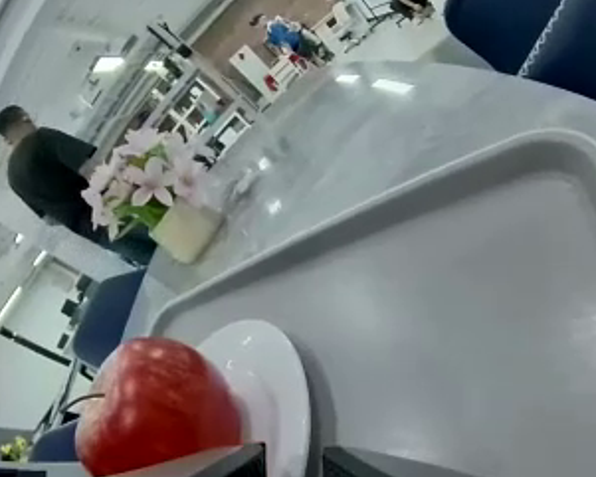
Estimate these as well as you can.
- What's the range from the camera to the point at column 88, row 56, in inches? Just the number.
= 125.0
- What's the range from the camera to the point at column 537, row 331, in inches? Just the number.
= 3.2
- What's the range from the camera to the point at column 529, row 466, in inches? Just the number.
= 2.2
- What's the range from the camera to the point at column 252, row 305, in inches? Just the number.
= 8.4
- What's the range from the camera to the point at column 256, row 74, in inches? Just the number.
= 246.2
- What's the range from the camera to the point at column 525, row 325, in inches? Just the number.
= 3.3
